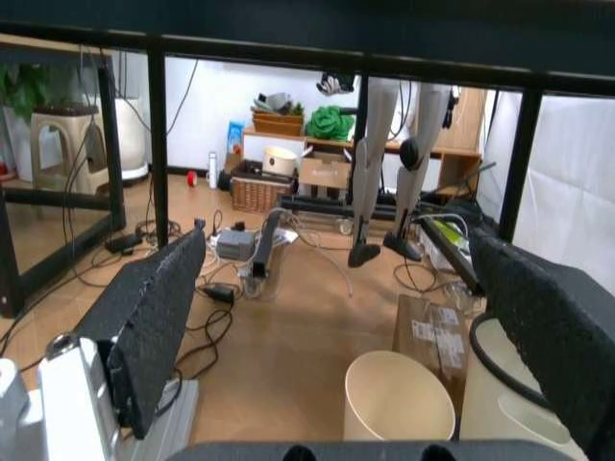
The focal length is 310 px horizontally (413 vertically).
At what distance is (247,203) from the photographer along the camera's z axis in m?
2.17

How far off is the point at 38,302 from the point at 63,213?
86.1cm

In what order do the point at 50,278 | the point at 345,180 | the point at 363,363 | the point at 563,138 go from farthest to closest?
the point at 345,180, the point at 563,138, the point at 50,278, the point at 363,363

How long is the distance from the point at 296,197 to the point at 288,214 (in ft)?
0.48

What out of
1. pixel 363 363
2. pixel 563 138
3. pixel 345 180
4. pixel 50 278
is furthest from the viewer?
pixel 345 180

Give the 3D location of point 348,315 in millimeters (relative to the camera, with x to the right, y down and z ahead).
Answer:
(178, 270, 1338)

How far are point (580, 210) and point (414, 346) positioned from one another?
117.7 centimetres

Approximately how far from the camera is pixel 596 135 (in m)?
1.39

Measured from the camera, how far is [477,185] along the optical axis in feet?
7.56

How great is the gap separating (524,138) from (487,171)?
4.822 feet

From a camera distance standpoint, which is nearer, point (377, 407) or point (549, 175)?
point (377, 407)

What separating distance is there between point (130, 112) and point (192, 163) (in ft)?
1.90

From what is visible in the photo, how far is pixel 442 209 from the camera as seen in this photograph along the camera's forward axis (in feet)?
6.82

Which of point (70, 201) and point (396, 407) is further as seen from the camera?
point (70, 201)

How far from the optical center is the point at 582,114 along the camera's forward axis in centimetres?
145.7

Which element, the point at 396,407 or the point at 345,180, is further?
the point at 345,180

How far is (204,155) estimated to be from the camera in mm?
2712

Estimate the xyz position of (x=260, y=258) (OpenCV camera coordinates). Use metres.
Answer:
(-0.196, 0.087, 1.331)

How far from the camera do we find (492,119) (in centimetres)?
217.9

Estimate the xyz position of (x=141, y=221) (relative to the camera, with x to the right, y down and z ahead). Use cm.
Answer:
(-100.0, -4.6, 187.3)

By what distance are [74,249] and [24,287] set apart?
0.28m

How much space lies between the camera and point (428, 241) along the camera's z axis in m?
1.88

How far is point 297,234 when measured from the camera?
1.94 metres
